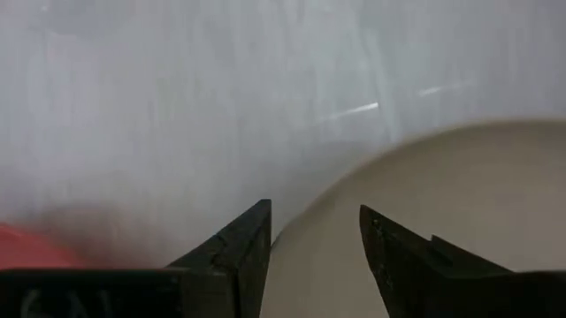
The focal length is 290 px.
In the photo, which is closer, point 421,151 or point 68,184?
point 421,151

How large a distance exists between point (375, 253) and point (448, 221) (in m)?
0.06

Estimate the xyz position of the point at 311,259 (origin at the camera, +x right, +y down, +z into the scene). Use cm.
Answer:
(1.3, 4.8, 13.8)

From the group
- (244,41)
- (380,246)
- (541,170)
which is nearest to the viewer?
(380,246)

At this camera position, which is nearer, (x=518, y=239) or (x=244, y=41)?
(x=518, y=239)

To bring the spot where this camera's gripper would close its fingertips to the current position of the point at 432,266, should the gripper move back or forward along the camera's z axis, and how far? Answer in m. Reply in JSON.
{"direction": "back", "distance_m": 0.049}

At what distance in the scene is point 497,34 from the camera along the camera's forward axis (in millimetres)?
128

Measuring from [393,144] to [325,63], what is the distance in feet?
0.17

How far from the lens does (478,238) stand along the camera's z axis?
0.408 feet

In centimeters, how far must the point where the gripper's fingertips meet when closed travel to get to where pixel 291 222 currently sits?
3.6

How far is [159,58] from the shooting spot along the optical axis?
166 millimetres

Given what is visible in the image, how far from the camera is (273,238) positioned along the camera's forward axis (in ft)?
0.47

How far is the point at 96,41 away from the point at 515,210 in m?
0.24

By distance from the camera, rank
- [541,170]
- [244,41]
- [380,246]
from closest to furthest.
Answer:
[380,246]
[541,170]
[244,41]

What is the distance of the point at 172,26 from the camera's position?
0.541ft

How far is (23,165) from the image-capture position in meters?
0.18

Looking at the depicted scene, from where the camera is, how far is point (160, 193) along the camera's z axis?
0.524 ft

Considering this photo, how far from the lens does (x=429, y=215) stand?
12.9cm

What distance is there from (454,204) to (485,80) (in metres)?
0.06

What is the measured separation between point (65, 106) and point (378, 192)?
0.19m

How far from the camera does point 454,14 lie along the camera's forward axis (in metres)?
0.13

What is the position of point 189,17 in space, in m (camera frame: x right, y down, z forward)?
(-0.054, -0.083, 0.163)

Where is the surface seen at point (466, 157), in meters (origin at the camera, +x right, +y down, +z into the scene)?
(0.082, -0.001, 0.128)

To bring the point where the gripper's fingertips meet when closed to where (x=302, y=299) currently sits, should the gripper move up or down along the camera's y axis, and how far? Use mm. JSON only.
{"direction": "down", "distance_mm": 49}

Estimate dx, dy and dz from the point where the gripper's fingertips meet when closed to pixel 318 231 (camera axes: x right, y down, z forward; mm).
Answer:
(6, 16, 30)

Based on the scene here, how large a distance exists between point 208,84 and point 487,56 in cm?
13.7

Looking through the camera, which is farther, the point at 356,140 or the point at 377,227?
the point at 356,140
